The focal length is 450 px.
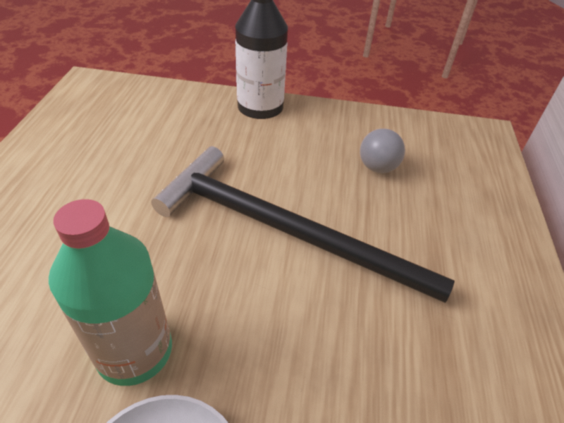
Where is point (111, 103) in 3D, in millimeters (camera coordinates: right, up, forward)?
(-254, 161, 665)

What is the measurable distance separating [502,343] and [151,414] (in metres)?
0.32

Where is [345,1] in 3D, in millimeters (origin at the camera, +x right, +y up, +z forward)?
(370, 1217, 2593)

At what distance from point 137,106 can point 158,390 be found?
0.43 metres

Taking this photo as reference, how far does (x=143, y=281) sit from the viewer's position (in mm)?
308

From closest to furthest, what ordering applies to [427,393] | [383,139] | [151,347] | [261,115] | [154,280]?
[154,280], [151,347], [427,393], [383,139], [261,115]

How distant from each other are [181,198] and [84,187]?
0.415 ft

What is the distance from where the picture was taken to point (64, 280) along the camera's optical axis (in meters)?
0.29

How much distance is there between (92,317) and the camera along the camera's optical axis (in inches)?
11.73

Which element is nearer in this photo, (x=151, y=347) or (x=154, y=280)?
(x=154, y=280)

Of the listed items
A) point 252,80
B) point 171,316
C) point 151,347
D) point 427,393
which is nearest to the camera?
point 151,347

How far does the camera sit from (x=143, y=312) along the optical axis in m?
0.32

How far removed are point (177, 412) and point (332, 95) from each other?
169.6cm

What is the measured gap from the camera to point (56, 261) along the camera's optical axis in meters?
0.30

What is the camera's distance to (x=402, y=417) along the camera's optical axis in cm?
37.3

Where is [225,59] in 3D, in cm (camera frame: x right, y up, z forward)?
(-26.1, 69.9, 205.8)

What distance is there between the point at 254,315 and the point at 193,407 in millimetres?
106

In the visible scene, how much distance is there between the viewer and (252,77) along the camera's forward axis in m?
0.61

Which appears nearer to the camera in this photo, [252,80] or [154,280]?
[154,280]

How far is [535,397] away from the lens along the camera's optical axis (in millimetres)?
389

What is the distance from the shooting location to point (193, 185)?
1.721 feet

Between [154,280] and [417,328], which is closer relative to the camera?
[154,280]

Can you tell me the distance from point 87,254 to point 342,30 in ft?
7.56
